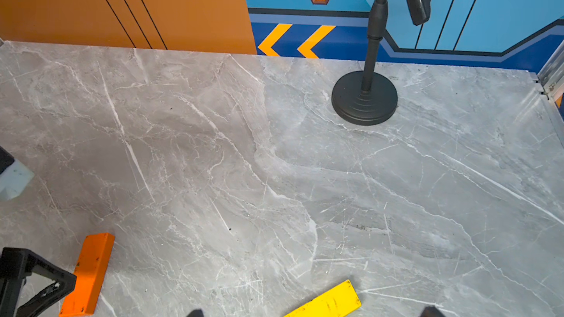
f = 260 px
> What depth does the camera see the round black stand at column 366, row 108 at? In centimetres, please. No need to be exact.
44
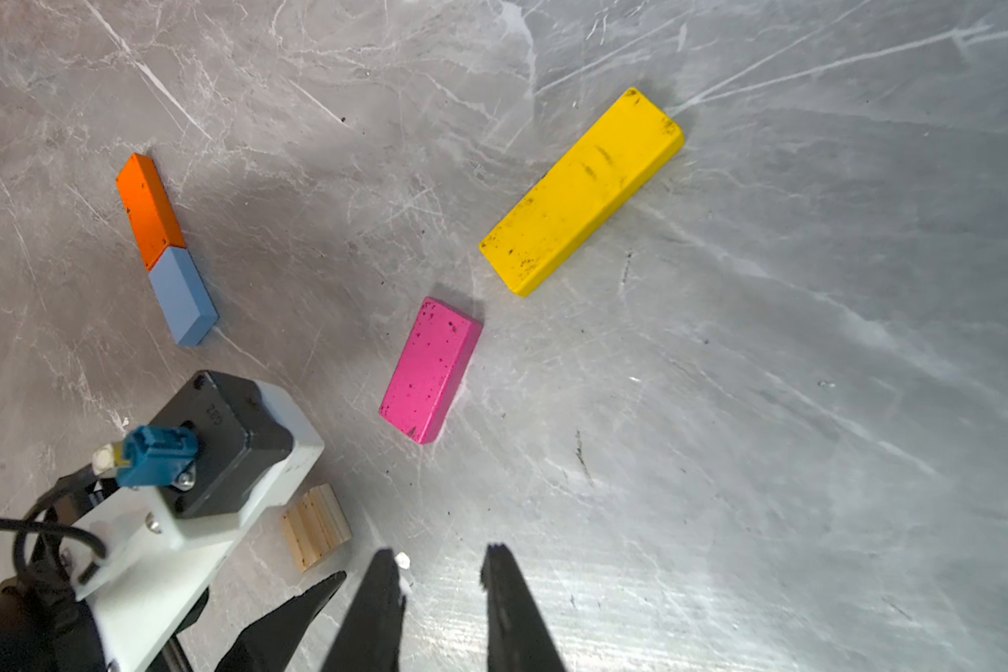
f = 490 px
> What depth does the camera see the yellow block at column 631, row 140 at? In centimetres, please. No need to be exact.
20
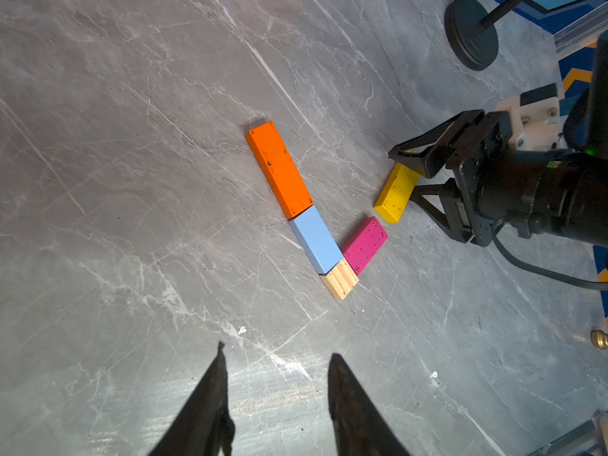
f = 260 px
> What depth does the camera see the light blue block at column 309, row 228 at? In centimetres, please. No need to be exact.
25
